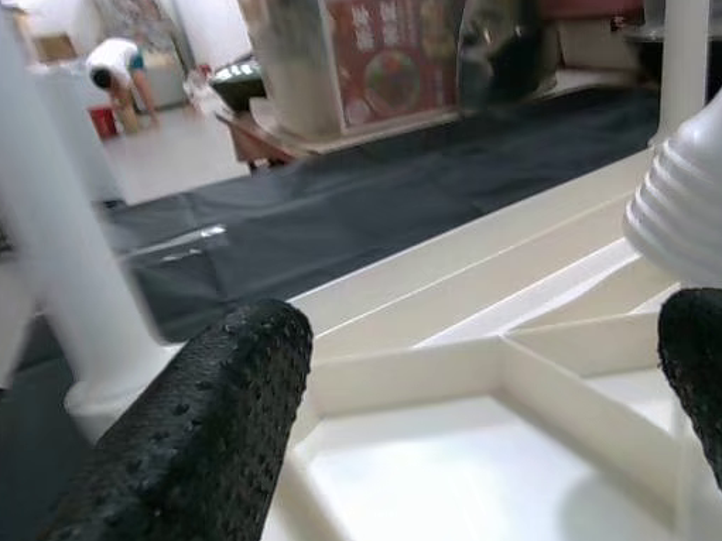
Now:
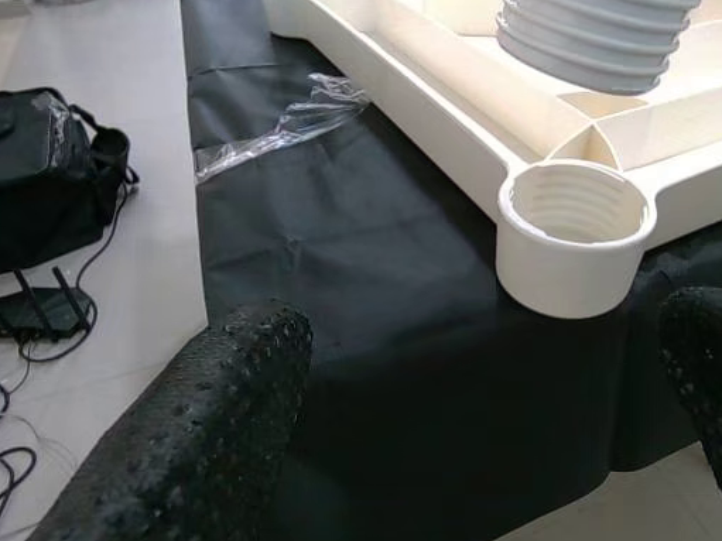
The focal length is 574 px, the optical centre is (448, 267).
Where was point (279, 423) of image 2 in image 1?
on the gripper
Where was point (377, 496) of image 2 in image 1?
out of view
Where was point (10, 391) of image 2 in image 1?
out of view
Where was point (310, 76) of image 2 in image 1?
out of view
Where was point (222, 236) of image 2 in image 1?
out of view
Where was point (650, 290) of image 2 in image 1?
out of view
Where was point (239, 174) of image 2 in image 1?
out of view
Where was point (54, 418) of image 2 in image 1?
out of view
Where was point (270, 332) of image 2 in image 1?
on the gripper
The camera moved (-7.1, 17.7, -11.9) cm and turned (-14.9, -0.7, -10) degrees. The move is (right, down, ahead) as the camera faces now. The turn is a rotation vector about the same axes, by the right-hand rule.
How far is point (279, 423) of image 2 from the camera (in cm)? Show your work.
Same point in image 1: it moves with the camera, so can't triangulate
Estimated depth ≈ 8.2 cm
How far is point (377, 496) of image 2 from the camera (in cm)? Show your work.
Same point in image 1: out of view, so can't triangulate
Estimated depth ≈ 19.5 cm
